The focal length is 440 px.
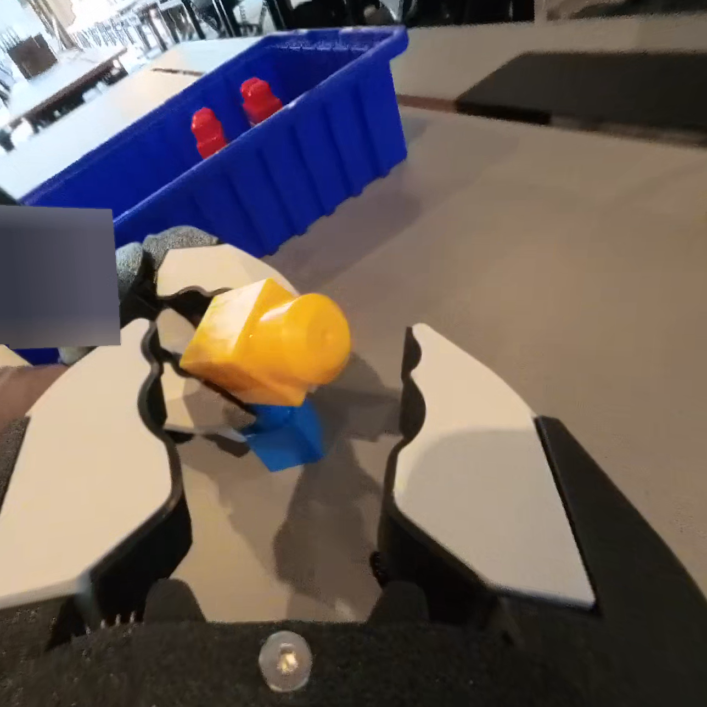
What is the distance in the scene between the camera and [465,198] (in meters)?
0.361

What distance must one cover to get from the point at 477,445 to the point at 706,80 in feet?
1.367

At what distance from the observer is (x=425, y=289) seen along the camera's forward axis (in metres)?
0.308

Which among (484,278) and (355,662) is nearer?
(355,662)

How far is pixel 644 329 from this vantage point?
24.3cm

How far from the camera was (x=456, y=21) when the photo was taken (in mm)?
2105

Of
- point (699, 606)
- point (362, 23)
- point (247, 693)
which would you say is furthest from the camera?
point (362, 23)

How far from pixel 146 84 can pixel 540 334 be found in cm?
141.1

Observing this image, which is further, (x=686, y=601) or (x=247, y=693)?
(x=686, y=601)

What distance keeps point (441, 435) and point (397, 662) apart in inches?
1.71

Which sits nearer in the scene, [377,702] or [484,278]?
[377,702]

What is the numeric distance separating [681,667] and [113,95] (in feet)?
5.605

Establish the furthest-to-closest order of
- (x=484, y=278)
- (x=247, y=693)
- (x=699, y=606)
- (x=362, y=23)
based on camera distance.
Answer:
(x=362, y=23) > (x=484, y=278) > (x=699, y=606) > (x=247, y=693)

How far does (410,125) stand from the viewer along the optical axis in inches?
18.72

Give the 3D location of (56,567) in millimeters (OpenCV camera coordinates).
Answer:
(-41, 30, 56)

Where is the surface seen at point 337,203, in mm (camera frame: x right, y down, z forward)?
(-18, -140, 413)

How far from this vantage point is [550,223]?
1.028ft

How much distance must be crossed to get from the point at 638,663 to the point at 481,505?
2.4 centimetres

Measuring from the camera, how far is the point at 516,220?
326 millimetres

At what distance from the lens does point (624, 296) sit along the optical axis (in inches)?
10.19

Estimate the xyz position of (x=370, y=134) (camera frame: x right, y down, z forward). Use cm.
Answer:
(1.1, -19.0, 39.1)

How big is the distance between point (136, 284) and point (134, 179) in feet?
1.297

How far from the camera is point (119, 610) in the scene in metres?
0.061
